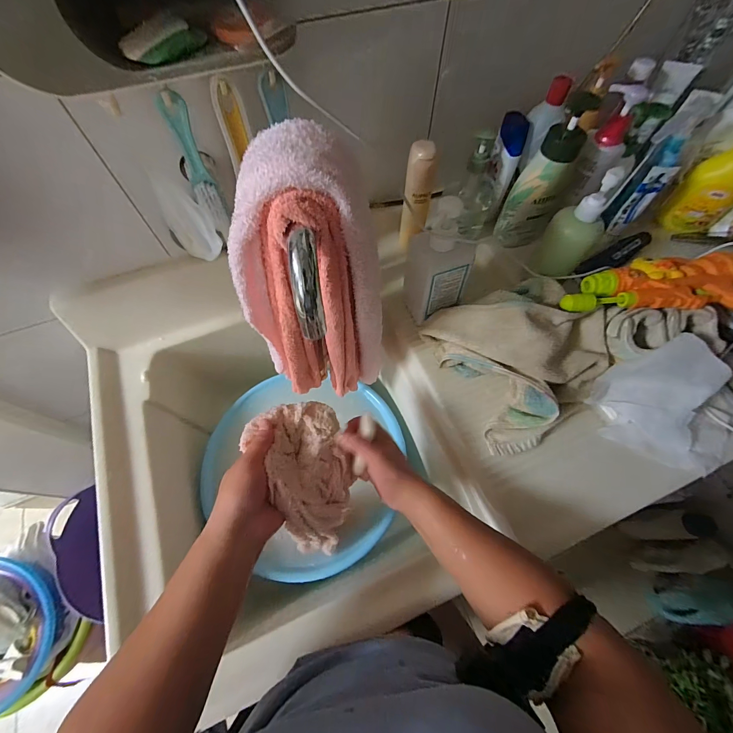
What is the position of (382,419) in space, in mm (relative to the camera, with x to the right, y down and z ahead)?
(29, 97, 617)

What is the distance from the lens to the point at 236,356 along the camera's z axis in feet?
2.13

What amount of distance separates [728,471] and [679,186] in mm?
996

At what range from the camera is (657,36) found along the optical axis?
1.902 ft

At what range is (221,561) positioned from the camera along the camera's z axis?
295 millimetres

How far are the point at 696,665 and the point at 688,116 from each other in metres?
1.35

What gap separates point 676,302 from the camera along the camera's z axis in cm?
46.0

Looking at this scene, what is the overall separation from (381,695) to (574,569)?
1597 millimetres

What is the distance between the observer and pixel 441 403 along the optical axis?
49.0 cm

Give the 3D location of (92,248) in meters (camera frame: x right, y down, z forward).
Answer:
(-0.539, -0.232, 0.659)

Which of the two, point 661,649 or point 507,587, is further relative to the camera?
point 661,649

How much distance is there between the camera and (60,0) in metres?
0.23

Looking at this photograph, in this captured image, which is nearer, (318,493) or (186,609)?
(186,609)

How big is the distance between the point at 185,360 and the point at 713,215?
976mm

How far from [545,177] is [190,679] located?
703mm

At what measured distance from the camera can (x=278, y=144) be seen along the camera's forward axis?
0.24 metres

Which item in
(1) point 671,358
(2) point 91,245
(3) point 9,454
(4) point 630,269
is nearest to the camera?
(1) point 671,358

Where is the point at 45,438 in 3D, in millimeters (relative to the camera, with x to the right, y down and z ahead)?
(-788, 177, 823)

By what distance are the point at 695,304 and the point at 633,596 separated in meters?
1.38

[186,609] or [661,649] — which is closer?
[186,609]

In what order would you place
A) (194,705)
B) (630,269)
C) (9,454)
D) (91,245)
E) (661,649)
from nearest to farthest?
(194,705)
(630,269)
(91,245)
(9,454)
(661,649)

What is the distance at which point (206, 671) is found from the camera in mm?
282

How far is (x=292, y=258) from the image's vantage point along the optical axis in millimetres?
254
